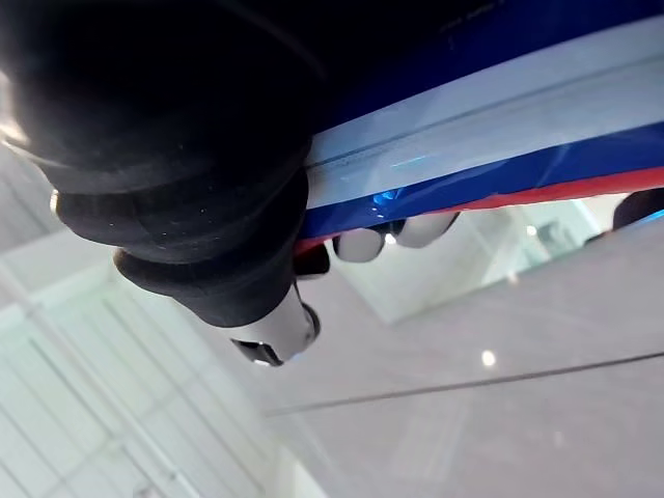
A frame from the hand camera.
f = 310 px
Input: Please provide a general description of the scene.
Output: The photograph is a tilted close-up in which a large black, ridged object with a silver tip fills the upper left. Beside it is a surface banded in blue, white and red, and behind them are pale grey and whitish surfaces with bright spots of light.
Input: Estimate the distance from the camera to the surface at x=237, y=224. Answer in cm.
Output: 6.6cm.
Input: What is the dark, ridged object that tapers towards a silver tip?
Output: It appears to be a black, bellows-like part with a metallic end, although its exact purpose is unclear.
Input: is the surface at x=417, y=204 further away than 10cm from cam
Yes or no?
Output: No.
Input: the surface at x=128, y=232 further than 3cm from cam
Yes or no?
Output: Yes.
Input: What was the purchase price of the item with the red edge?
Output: The price of that item cannot be determined from the photograph.
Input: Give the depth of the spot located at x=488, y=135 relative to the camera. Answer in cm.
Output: 6.9cm.
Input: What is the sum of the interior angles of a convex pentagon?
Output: 540 degrees.
